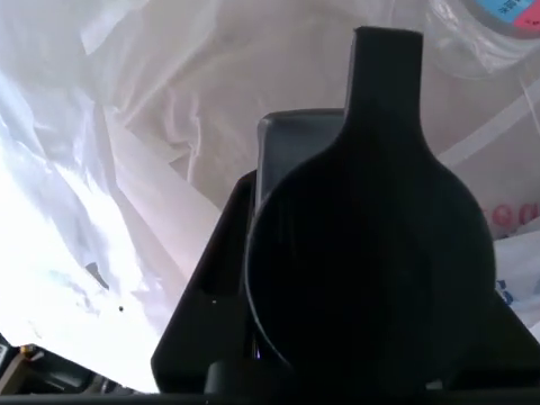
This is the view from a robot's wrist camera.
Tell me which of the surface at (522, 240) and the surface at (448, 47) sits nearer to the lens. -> the surface at (522, 240)
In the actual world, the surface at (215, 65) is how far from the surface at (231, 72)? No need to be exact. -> 1 cm
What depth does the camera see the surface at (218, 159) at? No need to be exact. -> 19 cm
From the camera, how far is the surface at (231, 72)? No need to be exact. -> 19 cm
